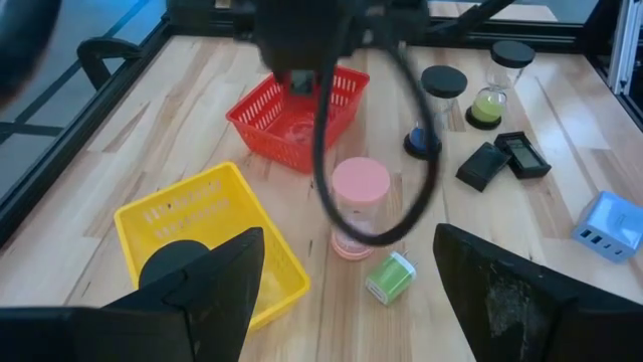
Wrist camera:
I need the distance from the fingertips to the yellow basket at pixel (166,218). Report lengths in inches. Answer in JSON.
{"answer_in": 10.1}
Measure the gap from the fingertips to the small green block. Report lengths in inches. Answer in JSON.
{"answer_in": 7.2}
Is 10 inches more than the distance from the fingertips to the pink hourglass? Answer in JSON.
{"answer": true}
